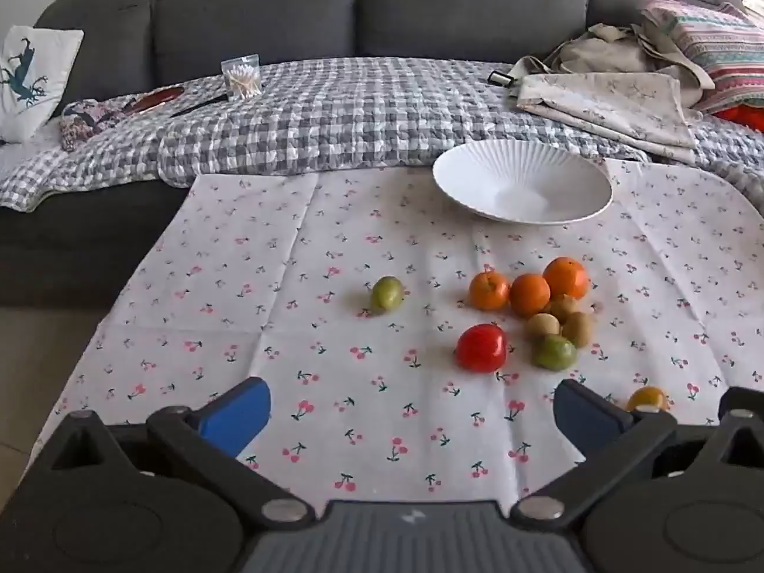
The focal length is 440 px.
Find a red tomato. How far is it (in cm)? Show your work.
Position in the image: (481, 347)
Edge pixels: (456, 348), (506, 348)
Span in pixels = 506 − 456 = 50 px
True span ≈ 3.8 cm
Depth = focal length × true span ÷ span in pixels = 440 × 3.8 ÷ 50 = 33.4 cm
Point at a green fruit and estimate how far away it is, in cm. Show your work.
Position in the image: (556, 352)
Edge pixels: (550, 370), (560, 335)
Span in pixels = √((560 − 550)² + (370 − 335)²) = 36 px
True span ≈ 2.7 cm
Depth = focal length × true span ÷ span in pixels = 440 × 2.7 ÷ 36 = 33.0 cm
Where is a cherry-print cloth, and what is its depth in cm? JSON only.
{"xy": [257, 280], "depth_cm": 41.2}
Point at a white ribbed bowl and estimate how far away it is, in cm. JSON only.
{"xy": [506, 180], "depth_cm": 53.7}
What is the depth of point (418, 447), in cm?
27.6
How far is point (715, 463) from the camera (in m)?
0.062
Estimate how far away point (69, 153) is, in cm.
65.2
